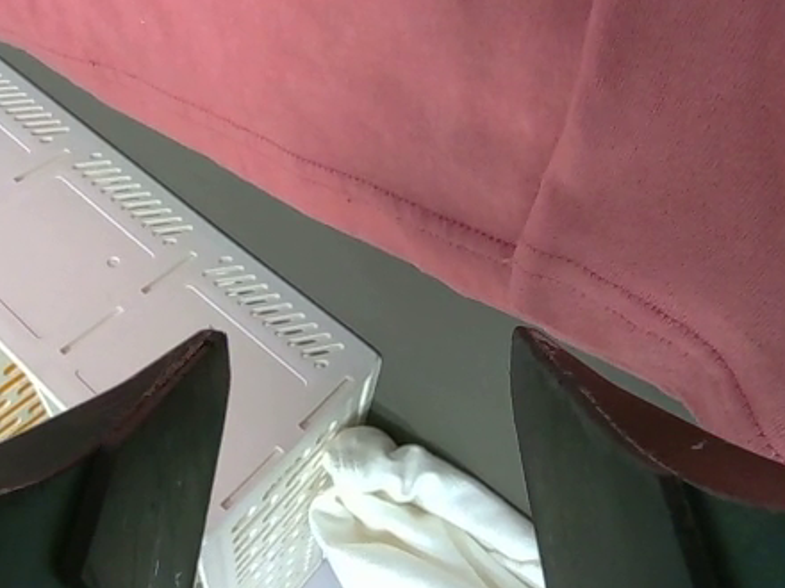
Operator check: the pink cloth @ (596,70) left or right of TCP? From what I can see, right.
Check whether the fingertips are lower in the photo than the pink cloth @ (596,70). Yes.
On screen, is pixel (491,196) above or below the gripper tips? Pixel (491,196) appears above the gripper tips in the picture.
